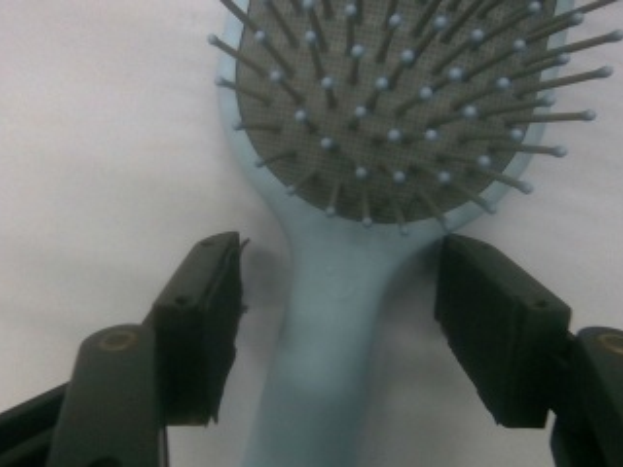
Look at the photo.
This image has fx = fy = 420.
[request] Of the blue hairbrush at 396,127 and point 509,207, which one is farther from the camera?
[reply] That would be point 509,207.
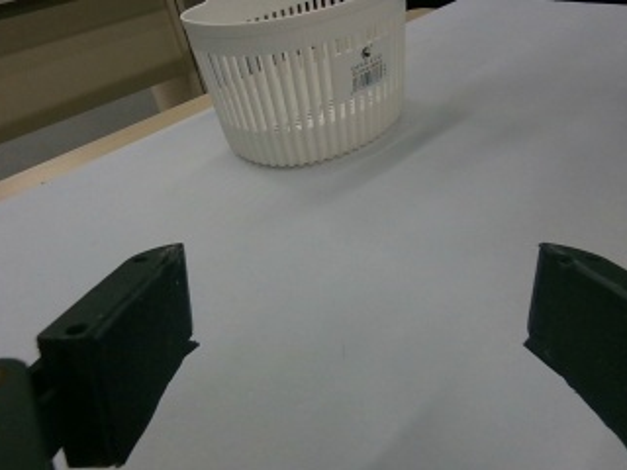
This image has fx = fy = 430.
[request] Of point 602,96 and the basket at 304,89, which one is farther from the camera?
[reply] That would be point 602,96.
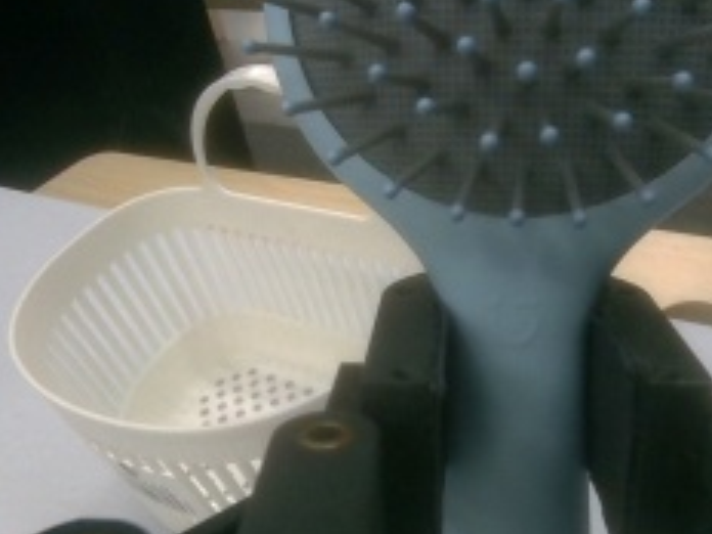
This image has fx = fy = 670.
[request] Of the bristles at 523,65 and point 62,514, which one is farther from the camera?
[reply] That would be point 62,514.
